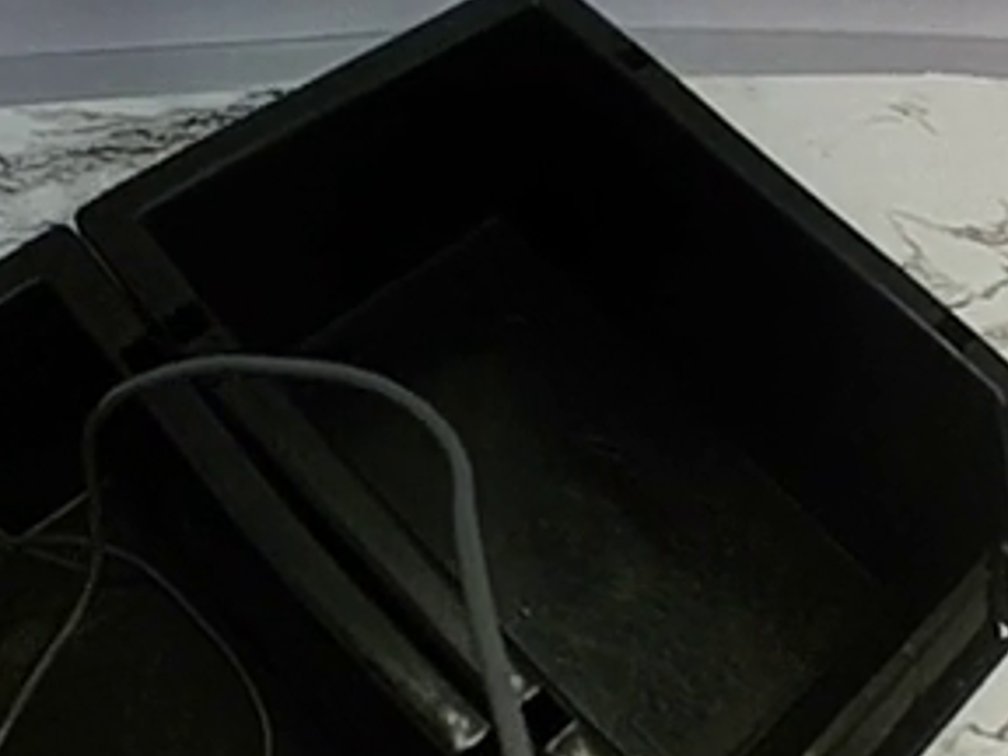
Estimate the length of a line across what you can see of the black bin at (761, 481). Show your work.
Actual size ≈ 17.9 cm
Opposite edges: (356, 64), (912, 754)
Size in pixels = √((912 − 356)² + (754 − 64)²) = 886 px
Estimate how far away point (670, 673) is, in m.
0.256
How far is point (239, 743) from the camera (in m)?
0.230
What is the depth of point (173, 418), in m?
0.187
